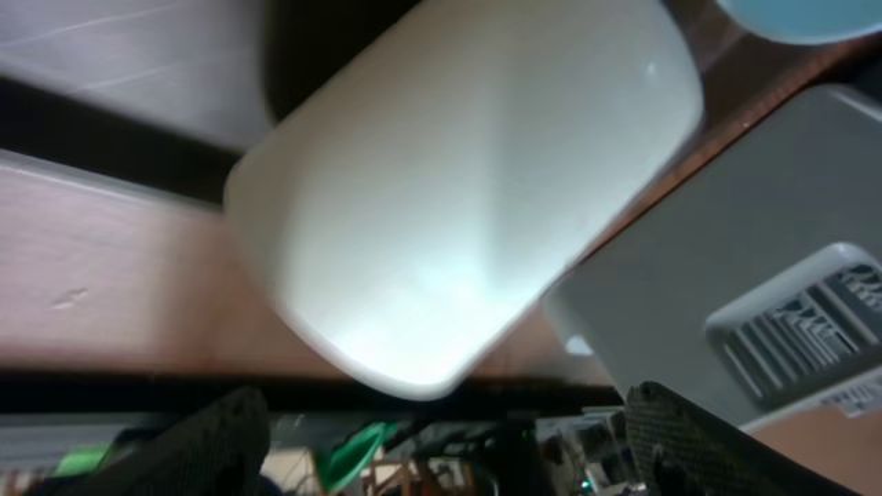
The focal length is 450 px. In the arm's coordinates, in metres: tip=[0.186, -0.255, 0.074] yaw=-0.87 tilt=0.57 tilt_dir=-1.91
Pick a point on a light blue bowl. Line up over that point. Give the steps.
Light blue bowl: pixel (791, 21)
Where the gripper would land: (363, 156)
Gap right in the image ≈ 0.081 m
Gap up in the image ≈ 0.054 m
Image right, in the arm's axes = (cos(yaw), sin(yaw)) = (cos(-0.87), sin(-0.87)) = (0.645, -0.764)
Image up, in the arm's axes = (-sin(yaw), cos(yaw)) = (0.764, 0.645)
Move = gap right · image right + gap up · image up = 0.081 · (0.645, -0.764) + 0.054 · (0.764, 0.645) = (0.094, -0.027) m
Target = tip + move = (0.186, -0.255) + (0.094, -0.027) = (0.280, -0.282) m
Distance to move = √(0.094² + (-0.027)²) = 0.098 m
Already lined up (within 0.02 m)? 0.098 ≥ 0.02, so no
